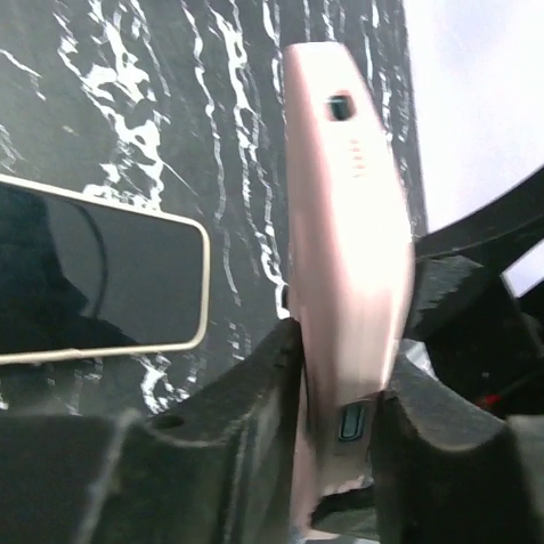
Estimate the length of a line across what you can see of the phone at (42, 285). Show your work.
True size ≈ 7.6 cm
Edges: (36, 362), (51, 186)
Apparent size = √((51 - 36)² + (362 - 186)²) = 177 px
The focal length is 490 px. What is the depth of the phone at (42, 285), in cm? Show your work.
Depth = focal length × true size / apparent size = 490 × 7.6 / 177 = 21.0 cm
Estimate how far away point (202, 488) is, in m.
0.049
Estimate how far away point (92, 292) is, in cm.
23.2
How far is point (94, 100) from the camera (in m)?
0.249
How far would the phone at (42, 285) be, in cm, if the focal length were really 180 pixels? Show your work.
Depth = focal length × true size / apparent size = 180 × 7.6 / 177 = 7.7 cm
